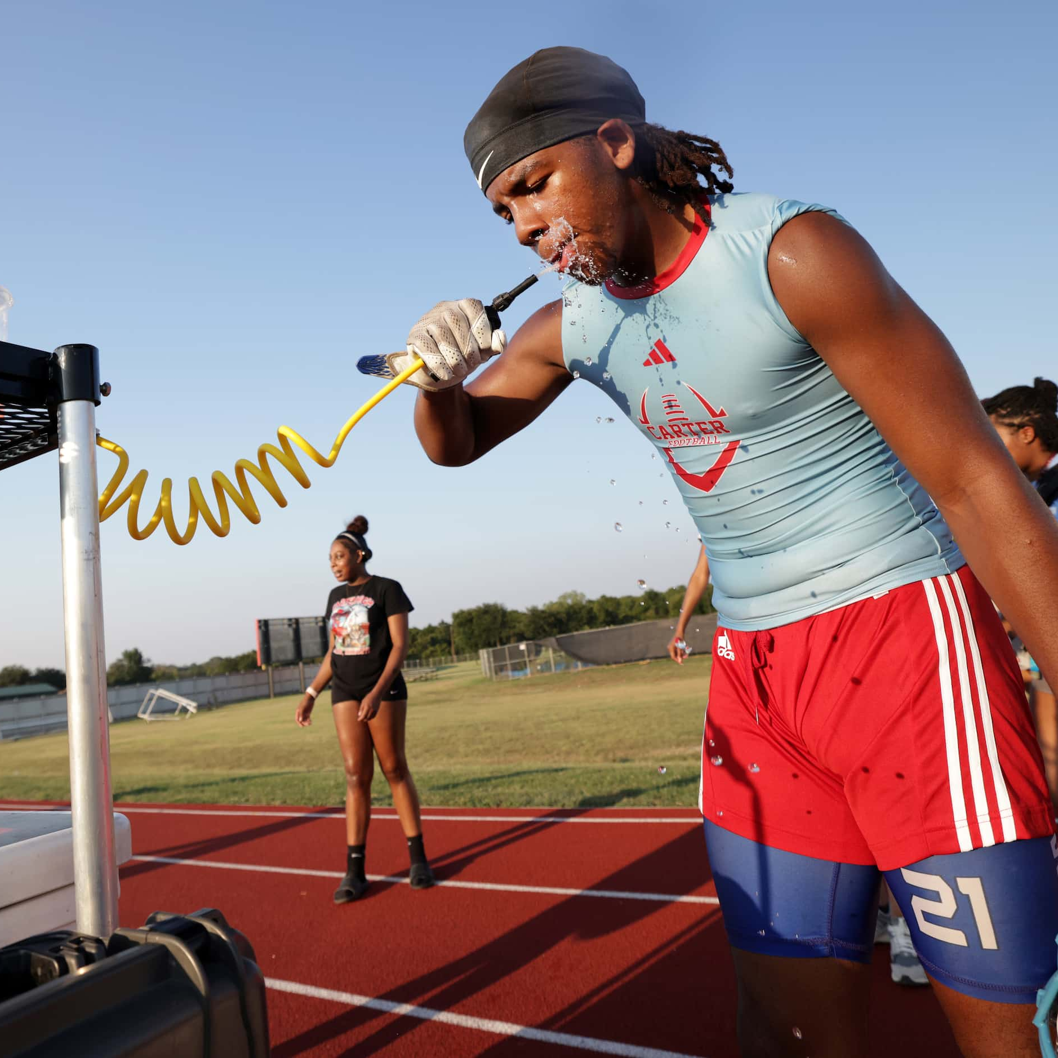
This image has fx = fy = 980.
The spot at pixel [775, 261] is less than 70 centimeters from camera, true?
no

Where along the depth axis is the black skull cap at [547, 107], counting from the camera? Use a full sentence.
The estimated depth of the black skull cap at [547, 107] from the camera is 117.5 centimeters.

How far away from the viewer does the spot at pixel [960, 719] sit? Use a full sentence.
The camera sees the spot at pixel [960, 719] at a depth of 103.2 centimeters.

